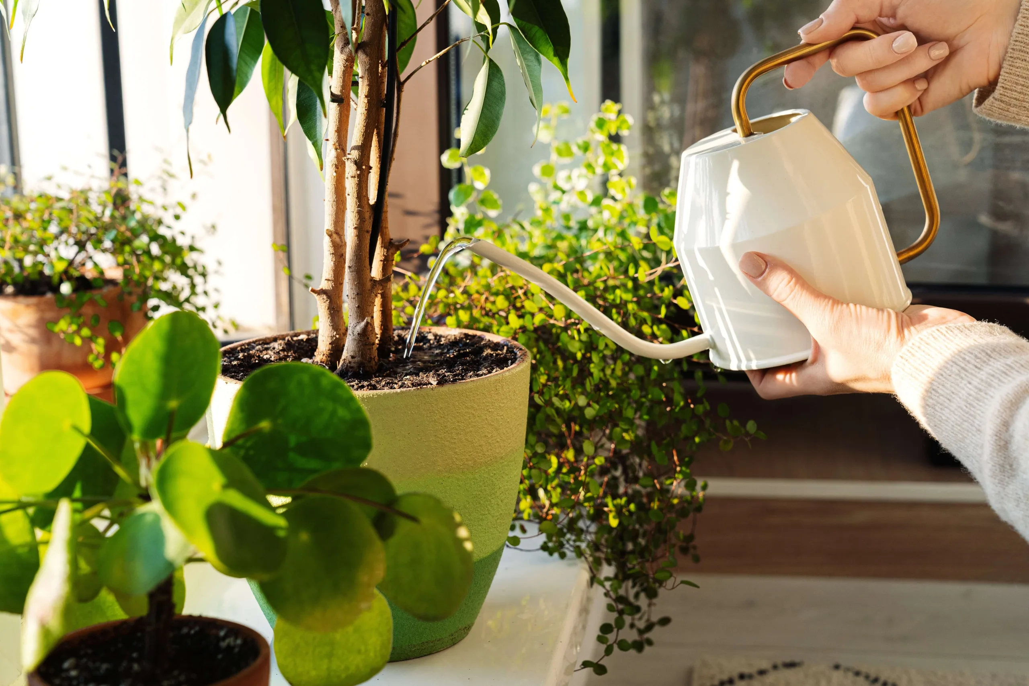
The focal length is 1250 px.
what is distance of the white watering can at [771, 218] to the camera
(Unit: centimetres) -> 78.7 cm
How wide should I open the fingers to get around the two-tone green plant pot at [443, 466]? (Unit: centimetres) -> 19.9 cm
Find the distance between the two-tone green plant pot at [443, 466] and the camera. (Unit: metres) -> 0.787 m
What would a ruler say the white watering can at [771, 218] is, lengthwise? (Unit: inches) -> 13.7 in
